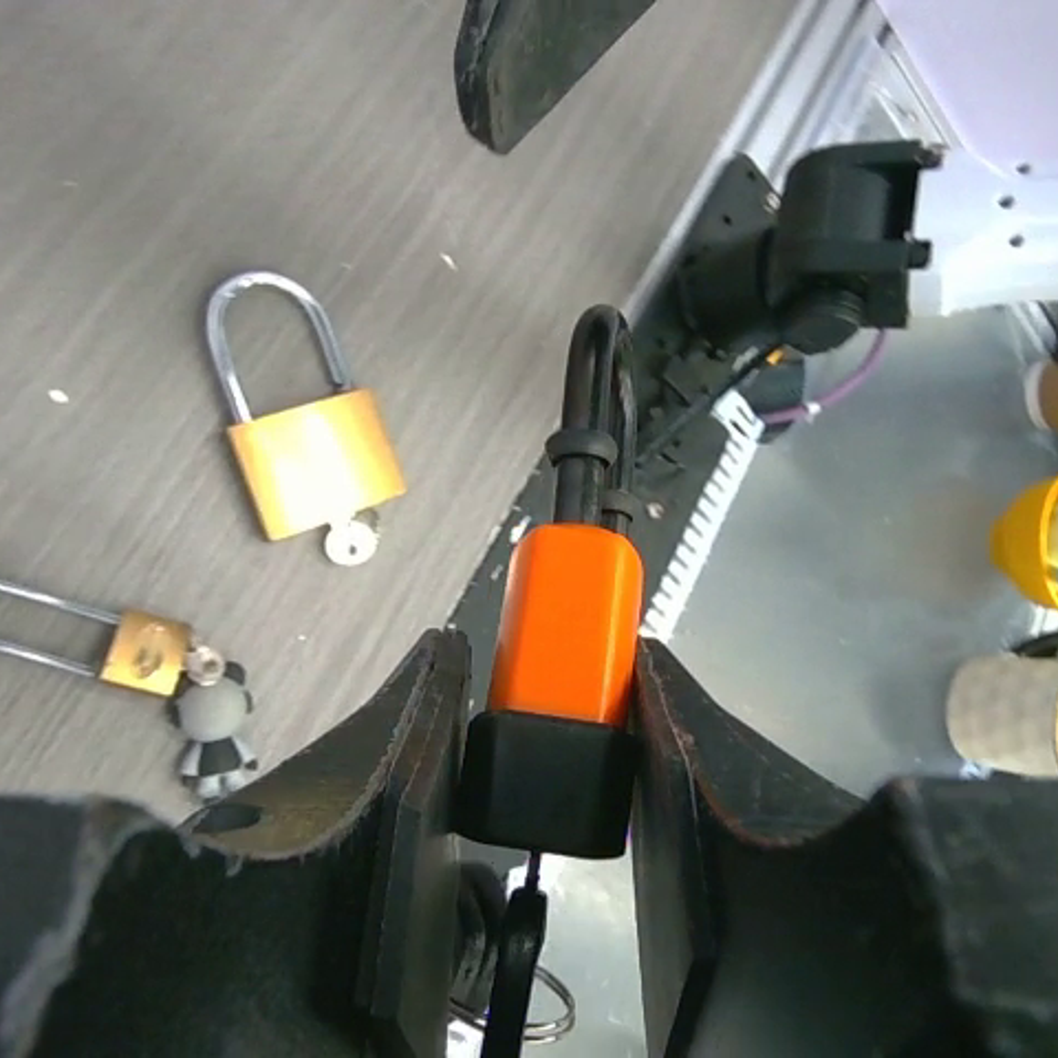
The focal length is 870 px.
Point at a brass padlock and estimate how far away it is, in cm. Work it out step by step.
Location: (320, 463)
Edge pixels: (246, 274), (356, 563)
Size in the image = √((356 - 246)² + (563 - 274)²) = 309 px
Real size ≈ 13.2 cm
Depth = focal length · real size / size in the image = 870 · 13.2 / 309 = 37.2 cm
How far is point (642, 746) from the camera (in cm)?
9.2
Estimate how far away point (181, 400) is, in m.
0.35
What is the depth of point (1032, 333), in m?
0.77
